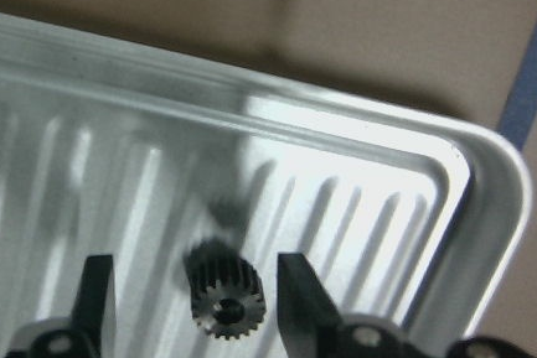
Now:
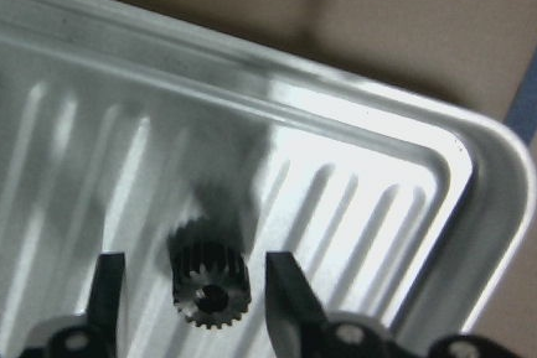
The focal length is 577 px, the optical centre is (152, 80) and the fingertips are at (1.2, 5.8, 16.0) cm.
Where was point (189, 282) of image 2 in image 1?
[206, 297]
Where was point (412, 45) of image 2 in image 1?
[405, 61]
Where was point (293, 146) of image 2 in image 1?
[297, 162]
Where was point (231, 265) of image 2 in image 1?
[245, 278]
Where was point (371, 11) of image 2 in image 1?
[362, 32]
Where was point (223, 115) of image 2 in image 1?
[229, 137]
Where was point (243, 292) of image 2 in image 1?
[258, 304]
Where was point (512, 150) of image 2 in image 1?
[506, 155]
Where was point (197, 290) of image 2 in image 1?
[215, 304]
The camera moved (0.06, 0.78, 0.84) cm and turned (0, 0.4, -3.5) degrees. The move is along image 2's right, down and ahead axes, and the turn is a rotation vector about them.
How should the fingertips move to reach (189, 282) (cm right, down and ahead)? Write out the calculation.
Match in image 1: (206, 297)
Lens distortion: small
Without the rotation = (206, 297) rotated by (0, -0.4, 3.5) degrees = (189, 300)
Shift in y = 300 - 282 = 18 px
Pixels from centre = 300 - 80 = 220 px
Depth = (focal length * move down - pixels from centre * move ahead) / shift = (577 * 0.78 - 220 * 0.84) / 18 = (450.06 - 184.8) / 18 = 265.26 / 18 = 14.7 cm
Right of the camera = (x - centre x) * depth / focal length = (189 - 152) * 14.7 / 577 = 0.9 cm
Down from the camera = (y - centre y) * depth / focal length = (282 - 80) * 14.7 / 577 = 5.1 cm
From the fingertips = (right, down, depth) - fingertips = (0.9, 5.1, 14.7) - (1.2, 5.8, 16.0) = (-0.3, -0.7, -1.3) cm
Is that point where the fingertips would close? yes
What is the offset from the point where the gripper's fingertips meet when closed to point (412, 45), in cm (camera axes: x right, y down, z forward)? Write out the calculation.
Match in image 1: (405, 61)
Lens distortion: small
Without the rotation = (405, 61) rotated by (0, -0.4, 3.5) degrees = (401, 76)
Shift in y = 76 - 45 = 31 px
Pixels from centre = 76 - 80 = -4 px
Depth = (focal length * move down - pixels from centre * move ahead) / shift = (577 * 0.78 - (-4) * 0.84) / 31 = (450.06 - (-3.36)) / 31 = 453.42 / 31 = 14.6 cm
Right of the camera = (x - centre x) * depth / focal length = (412 - 152) * 14.6 / 577 = 6.6 cm
Down from the camera = (y - centre y) * depth / focal length = (45 - 80) * 14.6 / 577 = -0.9 cm
From the fingertips = (right, down, depth) - fingertips = (6.6, -0.9, 14.6) - (1.2, 5.8, 16.0) = (5.4, -6.7, -1.4) cm
Is that point where the fingertips would close? no
